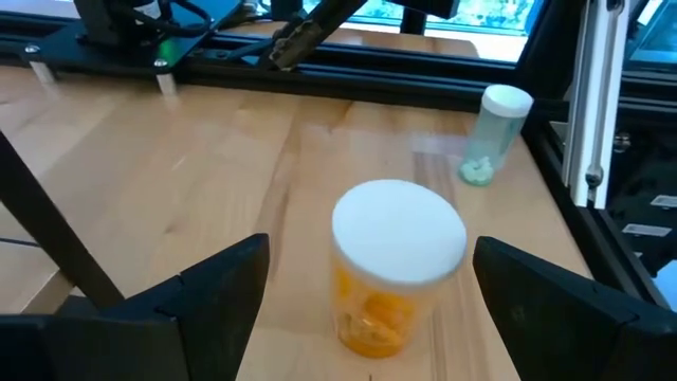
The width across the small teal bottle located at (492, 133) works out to 2.5 cm.
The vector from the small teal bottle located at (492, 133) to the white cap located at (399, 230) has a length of 12.5 cm.
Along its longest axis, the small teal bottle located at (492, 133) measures 6.6 cm.
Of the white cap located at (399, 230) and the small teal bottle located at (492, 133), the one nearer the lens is the white cap.
